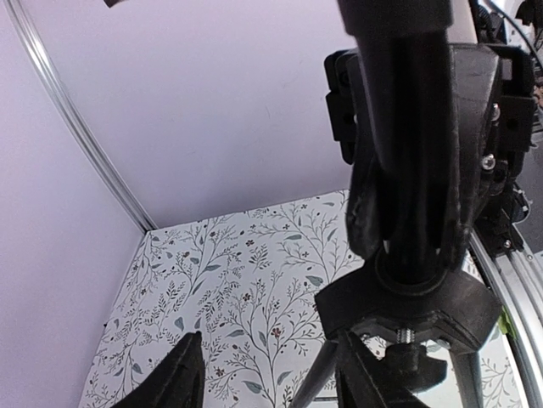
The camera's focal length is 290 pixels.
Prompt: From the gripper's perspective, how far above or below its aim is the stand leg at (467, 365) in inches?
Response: down: 0.4 in

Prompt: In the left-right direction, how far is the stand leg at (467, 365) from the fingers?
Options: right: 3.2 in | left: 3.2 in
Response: right: 3.2 in

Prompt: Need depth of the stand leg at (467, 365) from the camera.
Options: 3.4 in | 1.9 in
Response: 3.4 in

